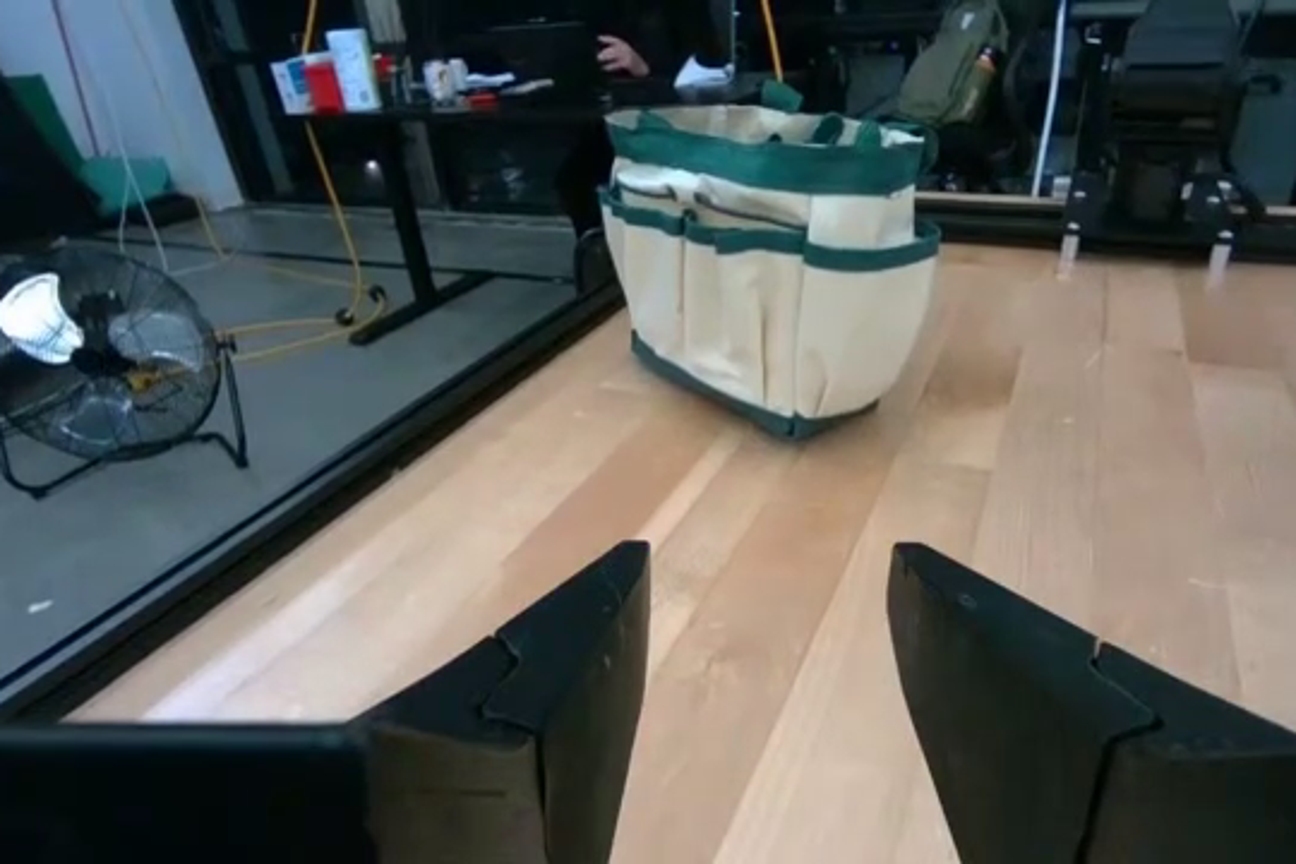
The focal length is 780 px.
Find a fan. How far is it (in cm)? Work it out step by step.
Pixel: (99, 349)
Edges: (87, 249), (117, 458)
Size in pixels = √((117 − 87)² + (458 − 249)²) = 211 px
Physical size ≈ 51.1 cm
Depth = focal length × physical size ÷ size in pixels = 780 × 51.1 ÷ 211 = 188.9 cm
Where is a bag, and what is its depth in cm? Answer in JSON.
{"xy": [771, 250], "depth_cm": 35.3}
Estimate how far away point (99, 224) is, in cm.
312.3
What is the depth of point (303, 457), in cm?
199.8
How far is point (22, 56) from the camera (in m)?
3.137
